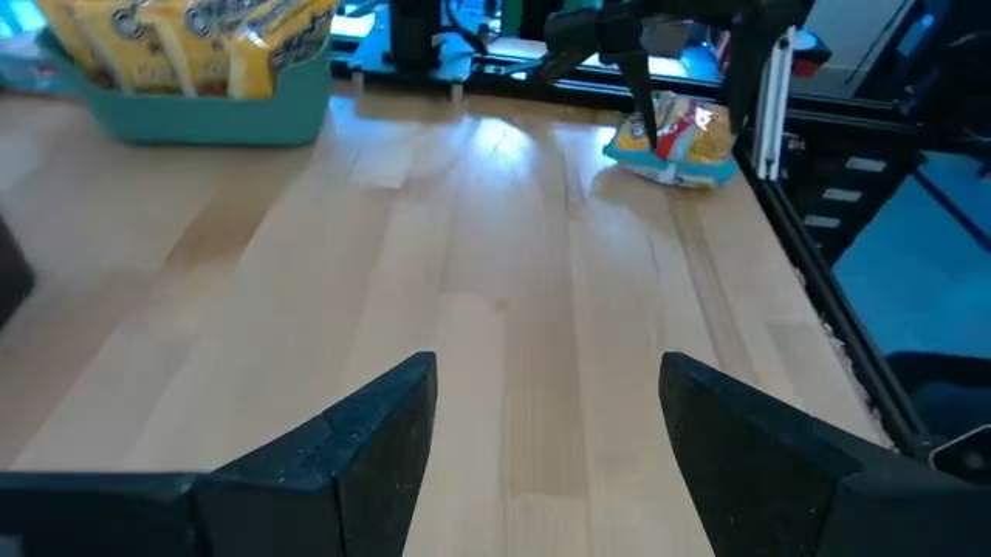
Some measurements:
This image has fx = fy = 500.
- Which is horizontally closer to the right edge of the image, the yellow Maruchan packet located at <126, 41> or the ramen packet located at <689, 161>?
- the ramen packet
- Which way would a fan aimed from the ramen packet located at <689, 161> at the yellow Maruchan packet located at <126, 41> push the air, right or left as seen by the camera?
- left
